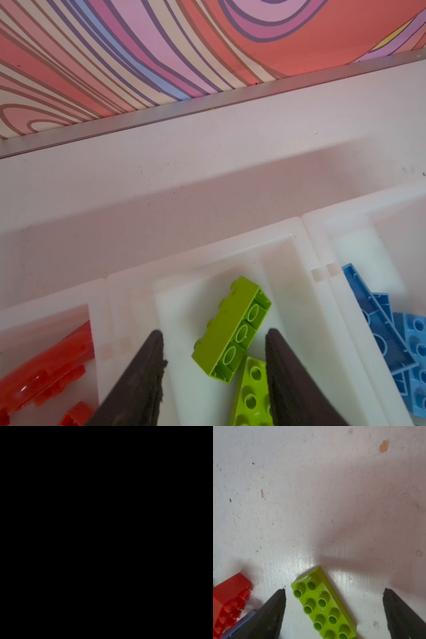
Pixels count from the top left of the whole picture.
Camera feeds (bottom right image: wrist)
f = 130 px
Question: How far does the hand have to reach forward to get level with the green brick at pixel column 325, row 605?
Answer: 0.008 m.

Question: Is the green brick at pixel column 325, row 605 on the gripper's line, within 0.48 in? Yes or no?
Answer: No.

